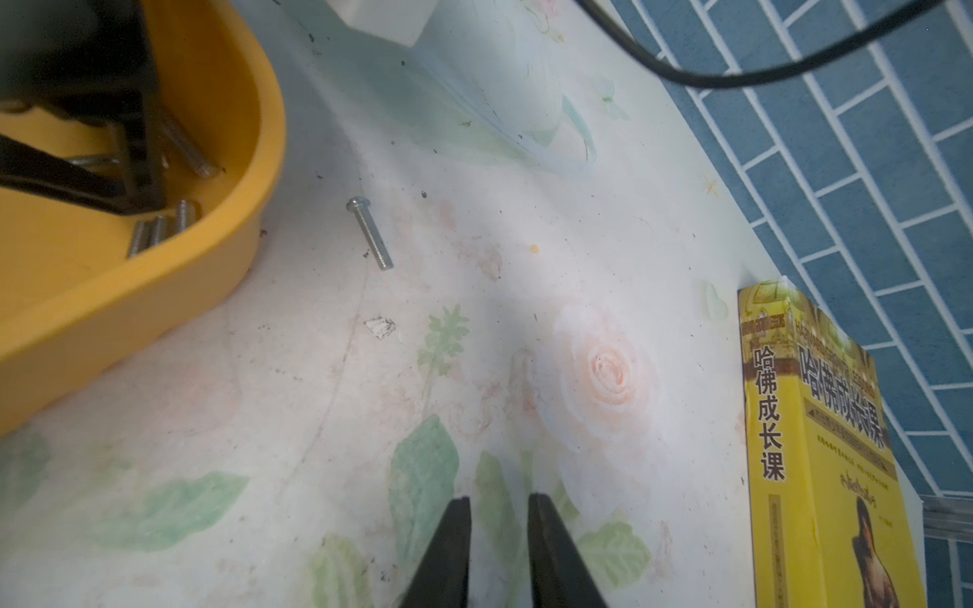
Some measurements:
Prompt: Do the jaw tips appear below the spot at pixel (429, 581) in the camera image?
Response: no

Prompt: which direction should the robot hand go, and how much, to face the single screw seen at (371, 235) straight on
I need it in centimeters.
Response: left by 6.1 cm and up by 4.6 cm

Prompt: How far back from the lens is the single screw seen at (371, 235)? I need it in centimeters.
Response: 16.8 cm

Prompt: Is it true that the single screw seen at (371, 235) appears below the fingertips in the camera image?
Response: no

